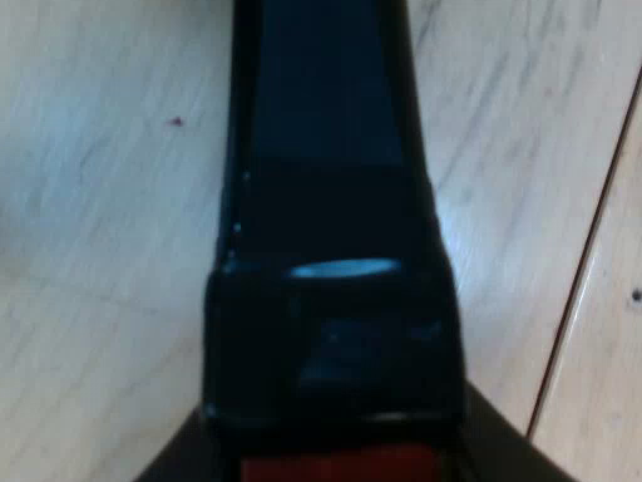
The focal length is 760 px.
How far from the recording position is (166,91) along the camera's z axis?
22.1 cm

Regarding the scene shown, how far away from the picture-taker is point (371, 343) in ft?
0.248

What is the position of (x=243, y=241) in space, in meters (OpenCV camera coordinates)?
(-0.008, 0.000, 0.078)

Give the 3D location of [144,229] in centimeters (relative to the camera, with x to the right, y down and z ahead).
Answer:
(-5.0, -0.3, 21.6)

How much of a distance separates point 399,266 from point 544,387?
150 mm

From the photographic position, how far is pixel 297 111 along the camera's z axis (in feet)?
0.269

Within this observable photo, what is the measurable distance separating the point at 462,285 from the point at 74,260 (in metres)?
0.110

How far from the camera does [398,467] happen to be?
7.7cm

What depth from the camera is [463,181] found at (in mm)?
219

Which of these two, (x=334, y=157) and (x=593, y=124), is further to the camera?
(x=593, y=124)

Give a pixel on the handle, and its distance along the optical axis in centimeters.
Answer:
[319, 103], 8.2 centimeters

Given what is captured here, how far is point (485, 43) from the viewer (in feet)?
0.734

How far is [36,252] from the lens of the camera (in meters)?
0.215

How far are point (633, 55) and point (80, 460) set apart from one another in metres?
0.194

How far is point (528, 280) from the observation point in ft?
0.708

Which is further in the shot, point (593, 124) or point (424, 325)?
point (593, 124)

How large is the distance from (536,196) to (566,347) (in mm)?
43
